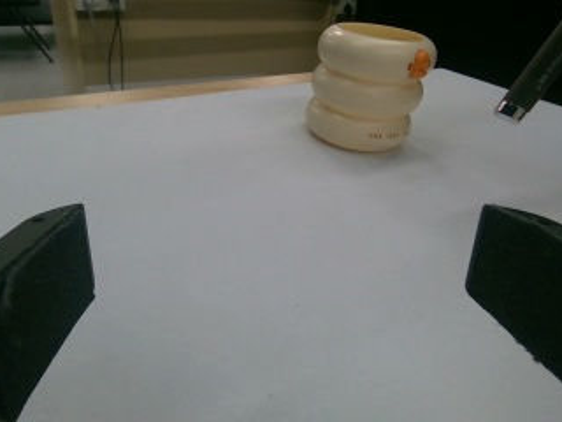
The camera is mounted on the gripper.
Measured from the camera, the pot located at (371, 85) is 32.5 cm away.
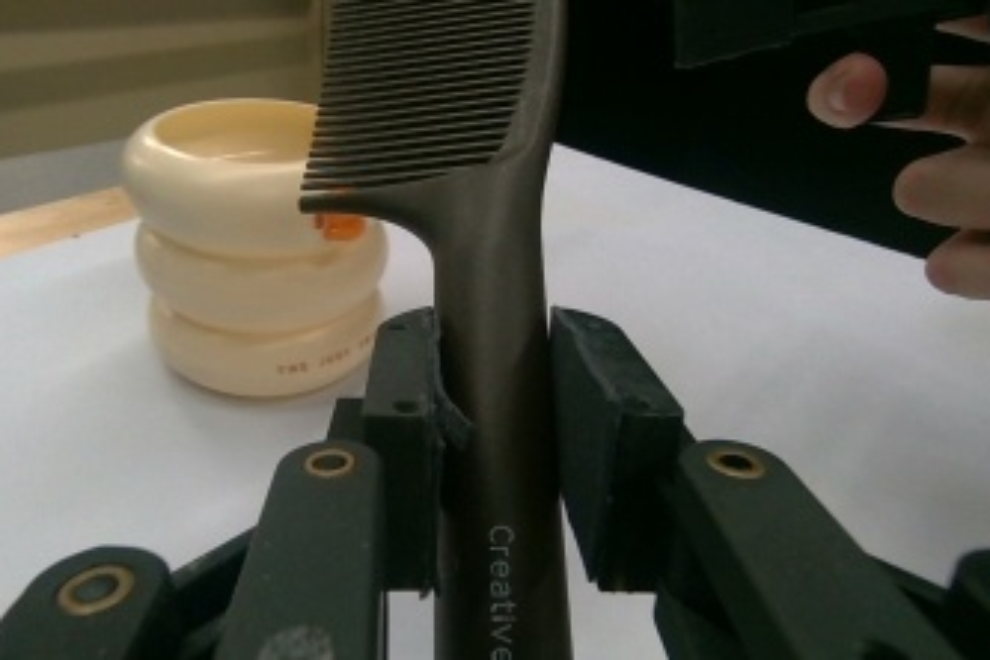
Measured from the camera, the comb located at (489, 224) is 9.8 cm away.
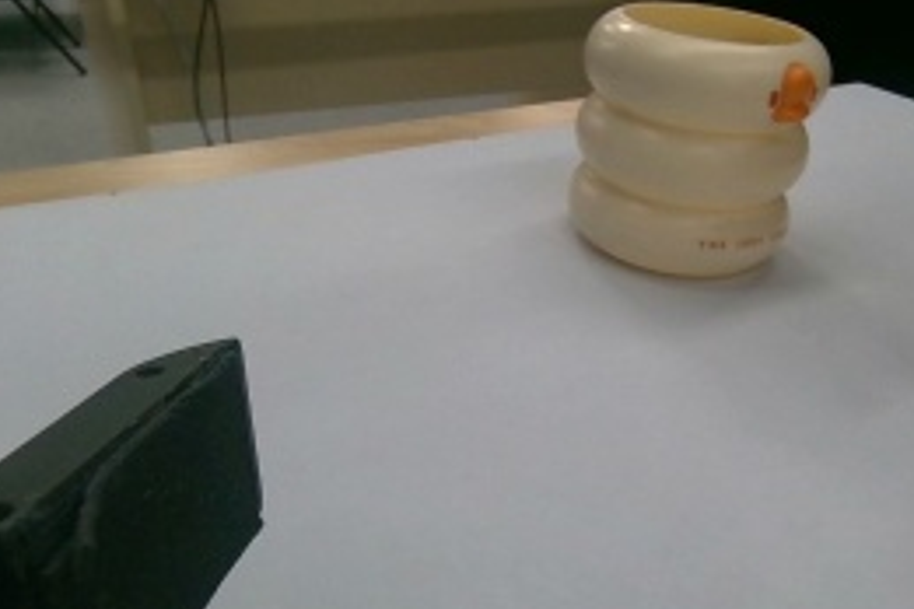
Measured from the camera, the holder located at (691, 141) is 30.3 cm away.
